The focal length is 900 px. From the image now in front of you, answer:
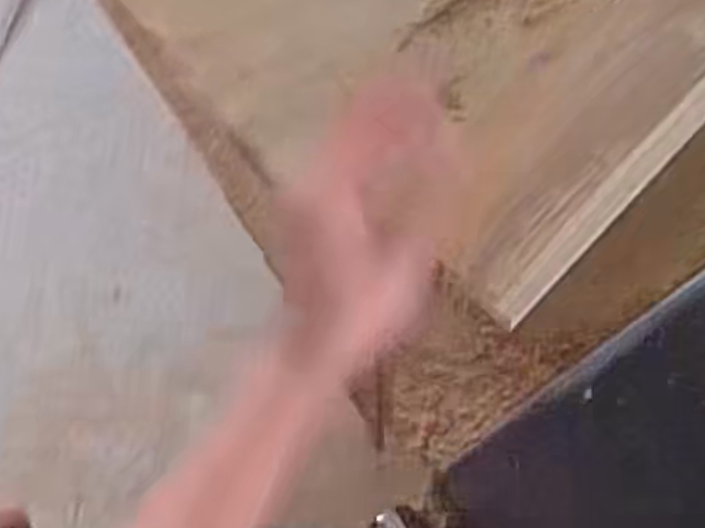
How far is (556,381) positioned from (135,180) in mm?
1234

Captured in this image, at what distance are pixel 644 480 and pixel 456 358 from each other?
5.91 inches

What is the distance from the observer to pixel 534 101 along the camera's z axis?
2.278 ft

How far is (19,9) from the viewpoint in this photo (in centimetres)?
184.4

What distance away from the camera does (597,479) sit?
59.3cm

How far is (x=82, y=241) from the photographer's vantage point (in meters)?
1.707

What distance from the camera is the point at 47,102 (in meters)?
1.732

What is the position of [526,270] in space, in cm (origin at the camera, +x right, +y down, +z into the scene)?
(12.5, 0.5, 63.1)

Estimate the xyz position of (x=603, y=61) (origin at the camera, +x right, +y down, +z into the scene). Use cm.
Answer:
(20.3, -16.3, 69.8)

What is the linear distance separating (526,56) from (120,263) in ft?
3.740

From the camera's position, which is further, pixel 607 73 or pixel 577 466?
pixel 607 73

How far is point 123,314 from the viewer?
1683 mm

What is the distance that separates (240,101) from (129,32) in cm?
13.4

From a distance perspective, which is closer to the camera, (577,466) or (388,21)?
(577,466)

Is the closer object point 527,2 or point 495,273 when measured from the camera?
point 495,273

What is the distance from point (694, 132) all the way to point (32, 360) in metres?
1.332

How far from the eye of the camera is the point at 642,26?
70.7 cm

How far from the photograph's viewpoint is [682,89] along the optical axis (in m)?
0.679

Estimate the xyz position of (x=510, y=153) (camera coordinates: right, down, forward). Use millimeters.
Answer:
(121, -84, 673)

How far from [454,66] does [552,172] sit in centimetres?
13.3

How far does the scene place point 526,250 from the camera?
63.8cm

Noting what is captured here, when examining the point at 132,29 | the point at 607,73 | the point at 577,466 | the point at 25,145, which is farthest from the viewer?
the point at 25,145

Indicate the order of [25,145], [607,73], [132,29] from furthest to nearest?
[25,145]
[132,29]
[607,73]
